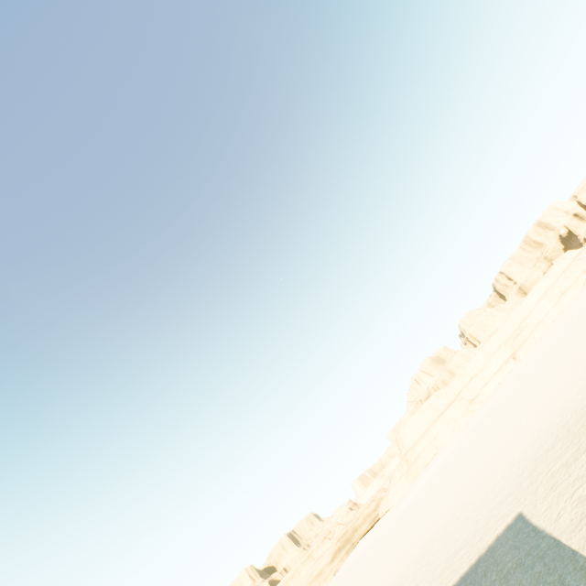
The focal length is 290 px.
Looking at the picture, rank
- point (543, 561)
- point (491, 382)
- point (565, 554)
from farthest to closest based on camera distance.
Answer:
point (491, 382), point (543, 561), point (565, 554)

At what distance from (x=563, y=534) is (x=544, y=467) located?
20.6ft

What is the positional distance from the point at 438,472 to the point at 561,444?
1744 inches

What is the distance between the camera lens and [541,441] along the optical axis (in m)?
17.4

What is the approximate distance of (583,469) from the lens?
1116cm

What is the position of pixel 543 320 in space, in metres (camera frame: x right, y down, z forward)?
(60.74, 6.77, 71.06)

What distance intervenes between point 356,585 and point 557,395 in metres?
34.7

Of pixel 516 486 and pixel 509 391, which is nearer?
pixel 516 486

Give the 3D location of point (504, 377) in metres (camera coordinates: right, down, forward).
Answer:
(48.56, 19.40, 67.12)

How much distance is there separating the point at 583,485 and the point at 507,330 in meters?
82.0

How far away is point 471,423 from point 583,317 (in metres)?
30.2

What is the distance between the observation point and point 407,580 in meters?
19.9

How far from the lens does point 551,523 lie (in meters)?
10.4

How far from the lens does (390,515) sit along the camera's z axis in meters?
62.3

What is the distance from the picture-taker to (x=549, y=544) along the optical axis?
9578 mm

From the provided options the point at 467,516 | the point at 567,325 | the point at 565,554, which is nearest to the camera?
the point at 565,554

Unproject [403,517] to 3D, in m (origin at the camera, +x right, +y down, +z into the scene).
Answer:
(17.29, 35.22, 45.91)

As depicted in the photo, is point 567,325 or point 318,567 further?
point 318,567

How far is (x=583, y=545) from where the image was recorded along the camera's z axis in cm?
824

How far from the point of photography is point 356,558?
62.1 meters

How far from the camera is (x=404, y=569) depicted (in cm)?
2273

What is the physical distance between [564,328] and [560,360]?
22.6 m

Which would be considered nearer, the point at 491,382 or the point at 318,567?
the point at 491,382
